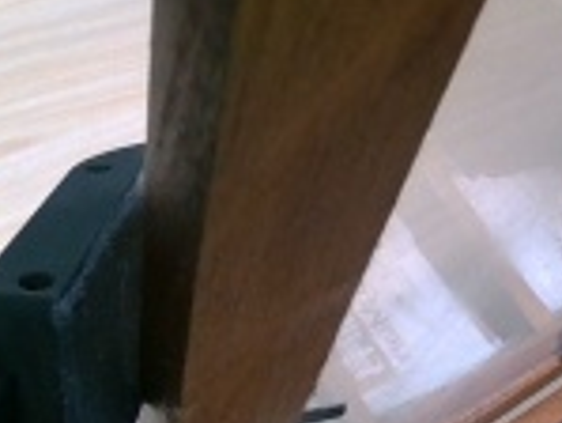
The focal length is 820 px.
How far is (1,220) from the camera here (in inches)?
12.28

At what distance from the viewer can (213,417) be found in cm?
9.0

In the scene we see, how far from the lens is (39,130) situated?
34.5 centimetres

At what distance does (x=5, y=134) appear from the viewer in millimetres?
343

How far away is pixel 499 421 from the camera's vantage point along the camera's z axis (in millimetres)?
215

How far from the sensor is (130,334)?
3.39 inches

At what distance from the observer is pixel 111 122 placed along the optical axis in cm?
35.3

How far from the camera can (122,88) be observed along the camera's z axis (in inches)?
14.51

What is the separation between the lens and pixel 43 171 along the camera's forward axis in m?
0.330
